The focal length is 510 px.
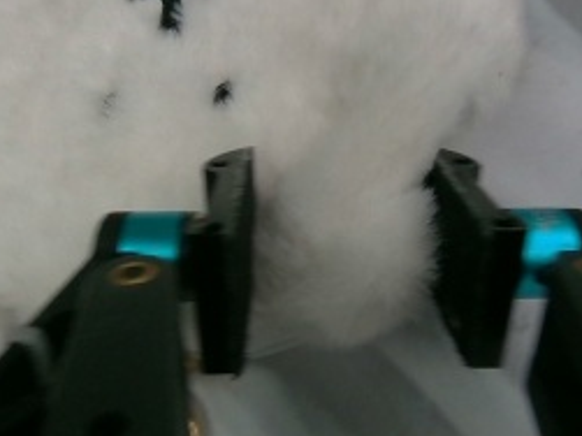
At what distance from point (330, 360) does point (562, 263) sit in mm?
47

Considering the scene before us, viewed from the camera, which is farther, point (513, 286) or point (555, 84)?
point (555, 84)

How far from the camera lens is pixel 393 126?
0.342 ft

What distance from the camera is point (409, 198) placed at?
0.324 ft

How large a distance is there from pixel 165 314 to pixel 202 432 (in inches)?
1.94

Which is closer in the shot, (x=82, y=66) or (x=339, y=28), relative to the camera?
(x=339, y=28)

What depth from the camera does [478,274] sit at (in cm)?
7.8

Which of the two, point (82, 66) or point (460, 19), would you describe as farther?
point (82, 66)

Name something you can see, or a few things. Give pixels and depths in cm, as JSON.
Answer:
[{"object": "plush", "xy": [212, 91], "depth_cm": 12.7}]

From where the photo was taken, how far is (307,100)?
114 millimetres

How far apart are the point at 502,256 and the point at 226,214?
44 mm

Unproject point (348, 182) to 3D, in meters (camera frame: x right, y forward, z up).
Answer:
(0.012, 0.100, 0.007)

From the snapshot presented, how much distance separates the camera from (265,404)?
10.2cm

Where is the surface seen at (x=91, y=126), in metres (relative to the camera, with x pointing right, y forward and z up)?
(-0.054, 0.137, 0.025)

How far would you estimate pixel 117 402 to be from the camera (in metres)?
0.05

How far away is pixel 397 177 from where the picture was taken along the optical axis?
101 mm

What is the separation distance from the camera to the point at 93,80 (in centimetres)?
14.6

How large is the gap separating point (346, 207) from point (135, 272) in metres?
0.04
